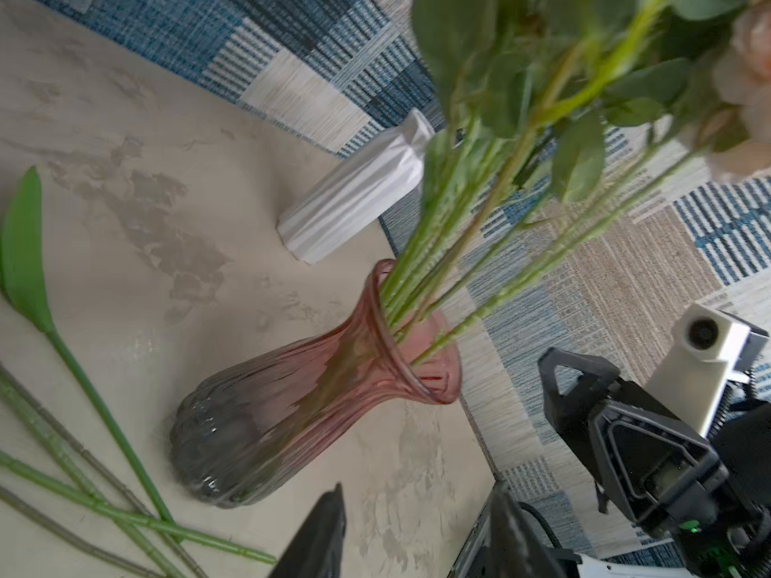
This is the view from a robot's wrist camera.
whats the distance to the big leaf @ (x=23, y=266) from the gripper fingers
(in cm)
32.1 centimetres
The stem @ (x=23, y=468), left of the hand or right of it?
left
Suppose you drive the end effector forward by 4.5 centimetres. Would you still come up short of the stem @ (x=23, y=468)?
yes
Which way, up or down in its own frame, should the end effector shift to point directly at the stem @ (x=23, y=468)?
down
